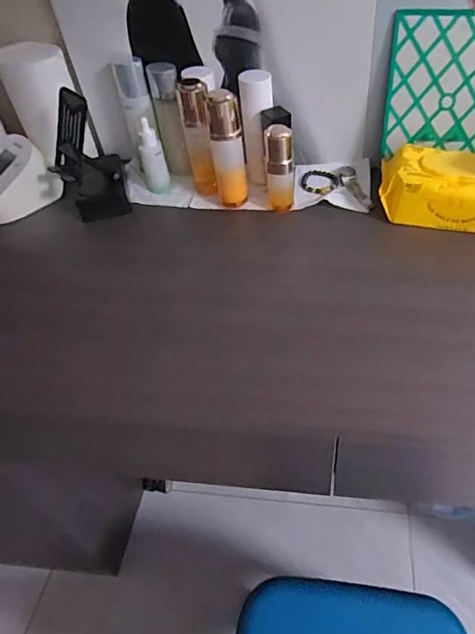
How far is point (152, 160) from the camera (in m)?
0.68
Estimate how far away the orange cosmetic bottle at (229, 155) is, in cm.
64.0
